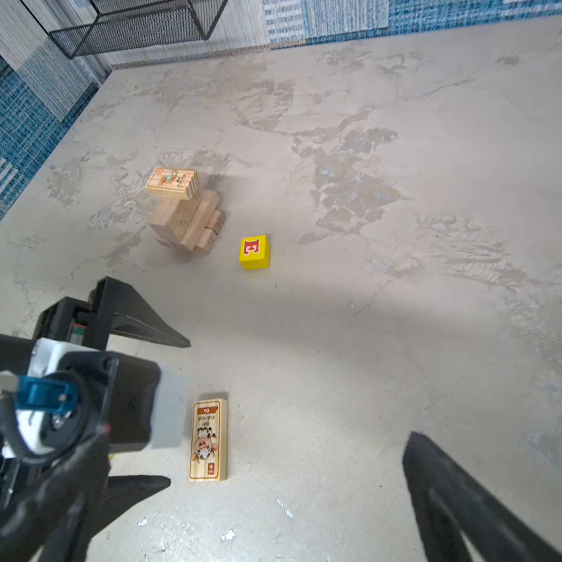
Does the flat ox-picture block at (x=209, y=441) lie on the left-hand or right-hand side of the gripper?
left
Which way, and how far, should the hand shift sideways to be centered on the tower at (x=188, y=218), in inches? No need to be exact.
left 3in
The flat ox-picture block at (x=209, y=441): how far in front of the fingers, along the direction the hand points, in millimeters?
122mm
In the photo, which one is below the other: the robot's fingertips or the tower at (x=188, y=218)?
the robot's fingertips
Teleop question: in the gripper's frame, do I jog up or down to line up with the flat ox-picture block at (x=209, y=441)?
down
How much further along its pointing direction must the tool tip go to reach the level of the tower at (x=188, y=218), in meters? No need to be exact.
0.30m
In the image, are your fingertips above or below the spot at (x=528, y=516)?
above
